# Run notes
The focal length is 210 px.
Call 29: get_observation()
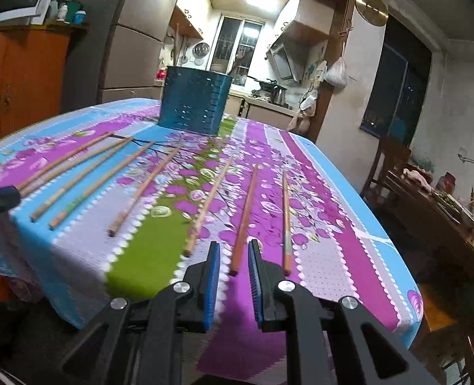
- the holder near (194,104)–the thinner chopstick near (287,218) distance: 31.6 cm
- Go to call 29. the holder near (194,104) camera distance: 40.3 cm
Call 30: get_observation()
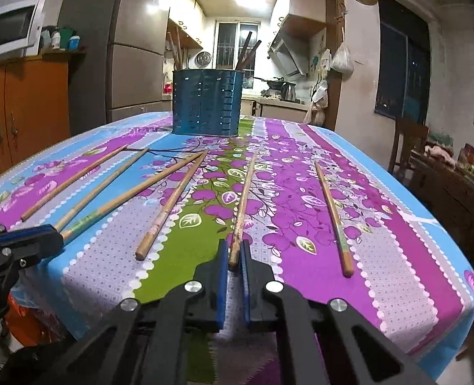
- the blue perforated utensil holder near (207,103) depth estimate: 38.3 cm
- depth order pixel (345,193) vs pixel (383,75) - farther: pixel (383,75)
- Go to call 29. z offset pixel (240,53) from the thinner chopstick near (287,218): 287.8 cm
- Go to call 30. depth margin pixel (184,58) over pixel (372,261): 285.0 cm
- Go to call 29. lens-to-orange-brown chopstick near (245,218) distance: 20.8 cm
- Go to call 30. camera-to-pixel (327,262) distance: 12.8 cm
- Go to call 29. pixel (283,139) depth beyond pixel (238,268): 47.4 cm
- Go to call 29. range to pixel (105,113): 44.4 cm
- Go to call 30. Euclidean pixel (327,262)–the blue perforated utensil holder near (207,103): 36.2 cm
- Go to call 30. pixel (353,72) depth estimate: 121.0 cm
